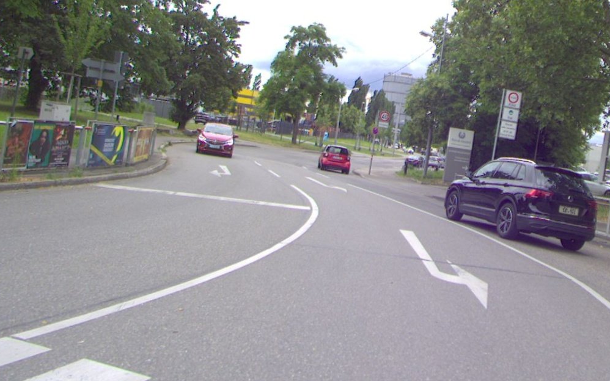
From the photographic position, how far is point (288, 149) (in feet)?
202

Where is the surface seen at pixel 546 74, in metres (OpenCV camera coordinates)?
(9.91, -4.56, 23.34)

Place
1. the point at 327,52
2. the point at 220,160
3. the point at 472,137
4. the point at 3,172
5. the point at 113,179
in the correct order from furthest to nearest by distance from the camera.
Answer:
the point at 327,52 → the point at 472,137 → the point at 220,160 → the point at 113,179 → the point at 3,172

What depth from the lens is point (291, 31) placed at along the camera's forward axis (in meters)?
64.6

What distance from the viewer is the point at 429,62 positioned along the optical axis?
40112 millimetres

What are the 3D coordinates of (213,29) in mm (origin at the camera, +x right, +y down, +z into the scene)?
(-6703, -11808, 46909)

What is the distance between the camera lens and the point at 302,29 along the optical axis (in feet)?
210

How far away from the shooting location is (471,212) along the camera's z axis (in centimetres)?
1322

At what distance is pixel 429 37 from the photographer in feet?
117

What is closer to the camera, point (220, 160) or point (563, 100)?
point (563, 100)

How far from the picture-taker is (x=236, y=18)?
1836 inches

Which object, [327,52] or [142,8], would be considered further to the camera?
[327,52]

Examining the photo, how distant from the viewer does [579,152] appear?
39342 mm

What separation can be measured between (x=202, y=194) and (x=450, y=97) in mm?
24200

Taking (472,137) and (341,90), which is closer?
(472,137)

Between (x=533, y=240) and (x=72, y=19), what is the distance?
73.1ft

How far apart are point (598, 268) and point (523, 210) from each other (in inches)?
72.5

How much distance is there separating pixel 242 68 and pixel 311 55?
1759cm

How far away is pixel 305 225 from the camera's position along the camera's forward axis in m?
10.4

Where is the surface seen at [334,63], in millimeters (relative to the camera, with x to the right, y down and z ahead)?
(3172, -13116, 64739)

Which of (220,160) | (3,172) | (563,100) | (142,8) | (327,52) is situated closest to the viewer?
(3,172)

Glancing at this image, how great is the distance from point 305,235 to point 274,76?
58.0 meters

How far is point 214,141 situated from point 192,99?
18.9 meters
